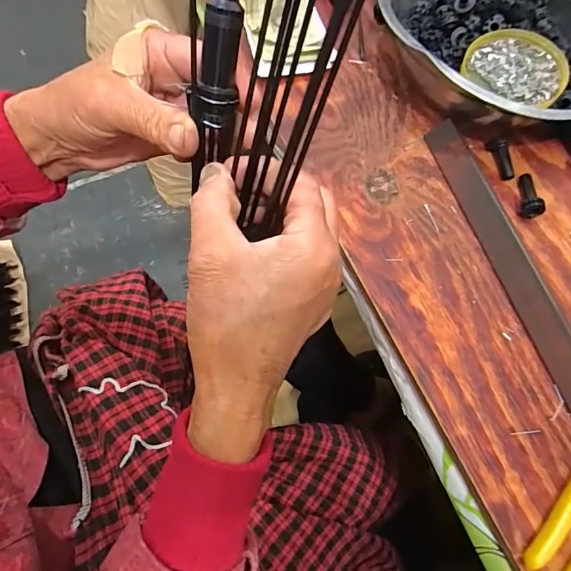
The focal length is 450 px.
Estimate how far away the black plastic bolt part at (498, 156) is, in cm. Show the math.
Edges: (493, 138), (513, 178)
True span ≈ 3.9 cm
Apparent span = √((513 - 493)² + (178 - 138)²) = 45 px
Distance from the camera = focal length · true span / apparent span = 450 · 3.9 / 45 = 39.0 cm
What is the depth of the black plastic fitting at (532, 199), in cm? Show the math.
Edges: (528, 173), (529, 219)
True span ≈ 3.8 cm
Apparent span = √((529 - 528)² + (219 - 173)²) = 46 px
Distance from the camera = focal length · true span / apparent span = 450 · 3.8 / 46 = 37.2 cm
